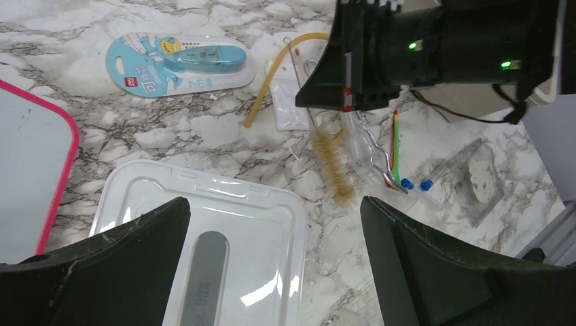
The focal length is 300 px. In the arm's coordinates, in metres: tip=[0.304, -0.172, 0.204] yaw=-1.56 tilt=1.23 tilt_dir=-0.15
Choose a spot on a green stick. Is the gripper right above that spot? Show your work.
Green stick: pixel (397, 145)
Going straight down, the gripper lands at: (214, 235)
Error right in the image ≈ 0.271 m
Error up in the image ≈ 0.146 m
Image right, in the arm's axes = (cos(yaw), sin(yaw)) = (cos(-1.56), sin(-1.56)) = (0.011, -1.000)
Image up, in the arm's axes = (-sin(yaw), cos(yaw)) = (1.000, 0.011)
Move = error right × image right + error up × image up = 0.271 × (0.011, -1.000) + 0.146 × (1.000, 0.011) = (0.149, -0.269) m
Target = tip + move = (0.304, -0.172) + (0.149, -0.269) = (0.453, -0.441) m
Length of the move = √(0.149² + (-0.269)²) = 0.308 m
Lined up (within 0.02 m)? 0.308 ≥ 0.02, so no
